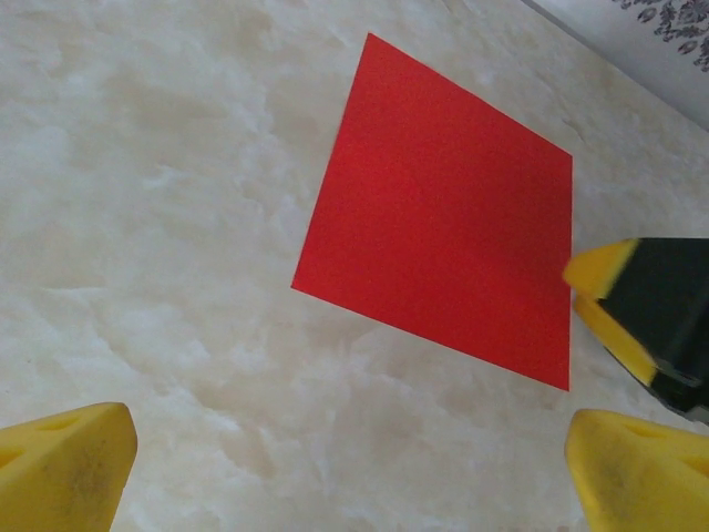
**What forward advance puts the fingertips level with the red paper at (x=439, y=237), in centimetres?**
Approx. 18.5 cm.

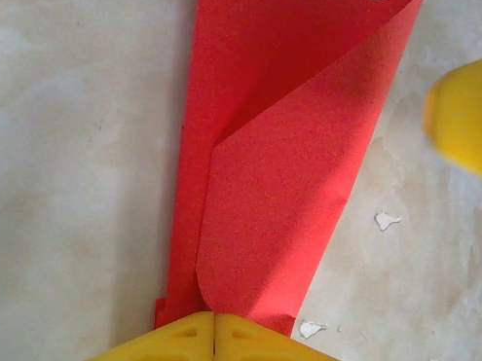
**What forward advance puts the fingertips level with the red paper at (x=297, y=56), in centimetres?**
Approx. 5.0 cm.

